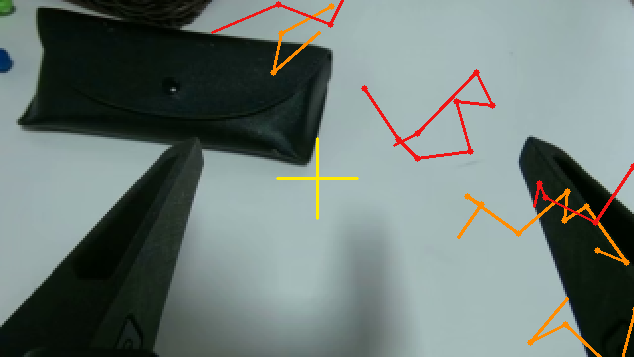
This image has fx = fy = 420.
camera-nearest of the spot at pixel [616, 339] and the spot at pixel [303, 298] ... The spot at pixel [616, 339].
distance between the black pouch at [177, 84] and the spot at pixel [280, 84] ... 5 centimetres.
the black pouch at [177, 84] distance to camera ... 22 centimetres.
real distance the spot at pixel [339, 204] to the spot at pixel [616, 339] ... 15 centimetres.
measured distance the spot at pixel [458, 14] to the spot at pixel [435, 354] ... 28 centimetres.
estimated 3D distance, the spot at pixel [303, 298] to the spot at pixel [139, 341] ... 11 centimetres.
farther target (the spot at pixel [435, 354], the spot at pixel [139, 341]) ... The spot at pixel [435, 354].
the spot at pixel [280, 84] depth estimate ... 23 centimetres.
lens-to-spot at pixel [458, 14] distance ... 35 centimetres.
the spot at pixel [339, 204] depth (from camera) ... 22 centimetres.
